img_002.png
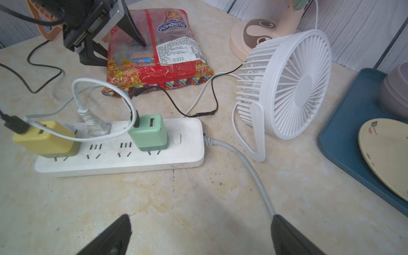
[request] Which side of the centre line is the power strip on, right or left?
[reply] left
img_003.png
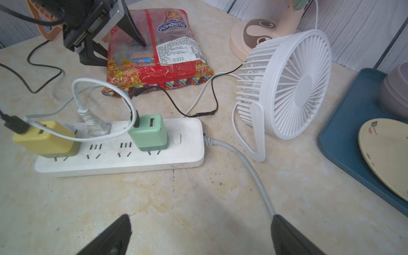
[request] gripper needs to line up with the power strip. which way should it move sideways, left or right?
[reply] left
